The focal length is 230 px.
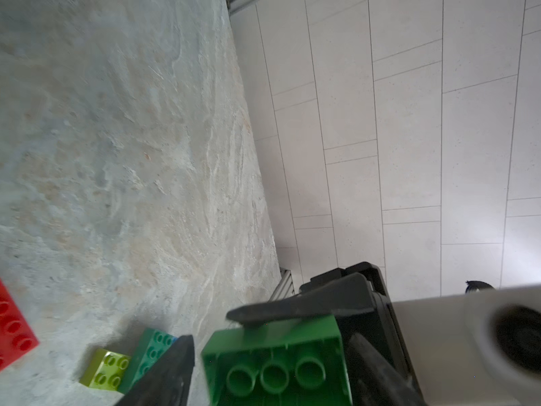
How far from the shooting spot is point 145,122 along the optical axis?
0.322 m

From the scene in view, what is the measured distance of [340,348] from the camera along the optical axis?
0.086m

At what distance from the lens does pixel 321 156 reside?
64.0 centimetres

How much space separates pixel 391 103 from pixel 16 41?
625 millimetres

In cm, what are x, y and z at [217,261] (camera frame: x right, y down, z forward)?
(-10.2, 10.5, 43.0)

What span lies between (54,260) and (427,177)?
0.701 metres

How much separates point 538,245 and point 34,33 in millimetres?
935

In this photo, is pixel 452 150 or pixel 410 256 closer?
pixel 452 150

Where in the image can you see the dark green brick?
(274, 362)

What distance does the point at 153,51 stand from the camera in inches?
13.61

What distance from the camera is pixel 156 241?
32.1 centimetres

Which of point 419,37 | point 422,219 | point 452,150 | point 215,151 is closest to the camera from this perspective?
point 215,151

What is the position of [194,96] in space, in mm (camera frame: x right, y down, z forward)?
(-136, -179, 417)

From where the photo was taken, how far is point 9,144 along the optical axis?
20.1cm

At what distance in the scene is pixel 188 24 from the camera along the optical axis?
0.417 m

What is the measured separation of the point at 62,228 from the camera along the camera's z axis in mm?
228

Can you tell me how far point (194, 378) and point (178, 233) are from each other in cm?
22.4

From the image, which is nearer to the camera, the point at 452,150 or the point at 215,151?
the point at 215,151
